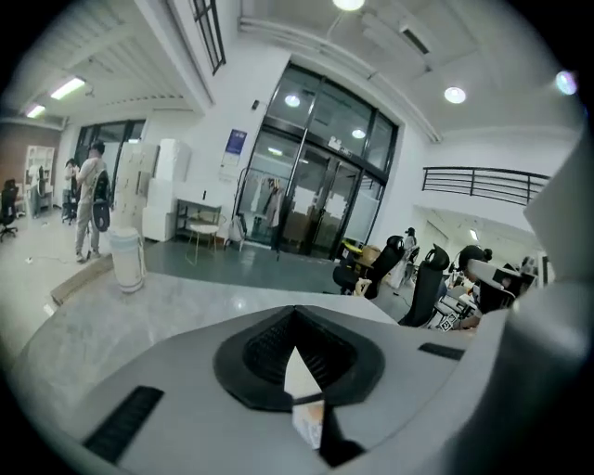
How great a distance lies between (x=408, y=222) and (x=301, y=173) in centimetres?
356.6

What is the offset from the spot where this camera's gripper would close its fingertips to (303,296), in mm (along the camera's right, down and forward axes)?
(34, 193, 454)

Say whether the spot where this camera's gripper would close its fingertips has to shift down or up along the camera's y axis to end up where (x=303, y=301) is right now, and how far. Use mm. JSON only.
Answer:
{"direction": "down", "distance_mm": 201}

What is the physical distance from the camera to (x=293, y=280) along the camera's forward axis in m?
2.108

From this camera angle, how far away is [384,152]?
318.4 centimetres

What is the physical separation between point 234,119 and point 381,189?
3901mm

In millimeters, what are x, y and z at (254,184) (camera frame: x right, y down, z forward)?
(-783, -1084, 2646)

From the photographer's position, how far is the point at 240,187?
8.082 ft

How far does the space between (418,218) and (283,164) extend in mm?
4442

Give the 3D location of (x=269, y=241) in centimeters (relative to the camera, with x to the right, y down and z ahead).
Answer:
(-54.0, 7.9, 307.6)

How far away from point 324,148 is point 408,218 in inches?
127.72

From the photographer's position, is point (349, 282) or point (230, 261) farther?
point (230, 261)

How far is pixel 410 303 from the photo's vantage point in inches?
86.64

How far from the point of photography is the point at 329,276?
2636 mm

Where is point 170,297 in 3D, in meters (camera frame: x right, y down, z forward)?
(-0.374, 0.180, 0.323)

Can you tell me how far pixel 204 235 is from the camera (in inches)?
88.89

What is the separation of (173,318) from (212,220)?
218.9cm

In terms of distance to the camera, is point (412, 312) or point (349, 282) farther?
point (349, 282)

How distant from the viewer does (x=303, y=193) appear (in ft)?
9.587

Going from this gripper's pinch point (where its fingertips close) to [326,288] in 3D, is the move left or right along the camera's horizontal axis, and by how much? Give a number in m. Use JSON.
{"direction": "right", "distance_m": 0.514}

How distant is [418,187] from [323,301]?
4.950 meters

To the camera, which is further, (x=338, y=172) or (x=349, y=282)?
(x=338, y=172)

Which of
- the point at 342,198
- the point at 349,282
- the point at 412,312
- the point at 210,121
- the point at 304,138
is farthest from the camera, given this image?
the point at 342,198

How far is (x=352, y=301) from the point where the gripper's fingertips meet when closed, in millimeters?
619

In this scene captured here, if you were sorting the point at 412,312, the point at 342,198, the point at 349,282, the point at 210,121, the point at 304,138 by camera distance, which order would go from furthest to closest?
the point at 342,198 → the point at 304,138 → the point at 210,121 → the point at 349,282 → the point at 412,312

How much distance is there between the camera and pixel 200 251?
77.74 inches

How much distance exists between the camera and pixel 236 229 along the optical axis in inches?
94.63
